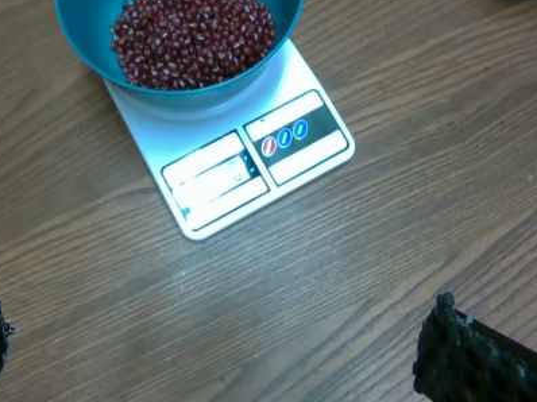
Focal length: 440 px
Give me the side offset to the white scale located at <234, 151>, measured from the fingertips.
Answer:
1.2 cm right
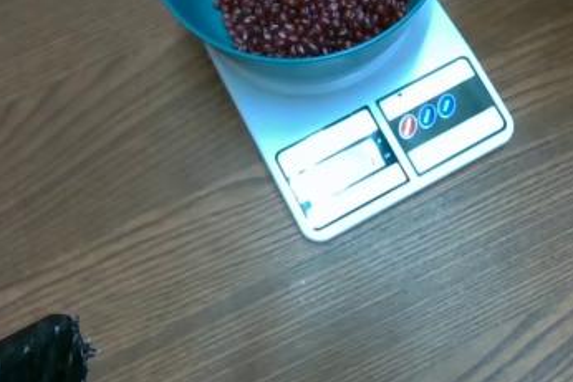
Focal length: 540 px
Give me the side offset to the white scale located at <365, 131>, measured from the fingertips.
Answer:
1.2 cm right
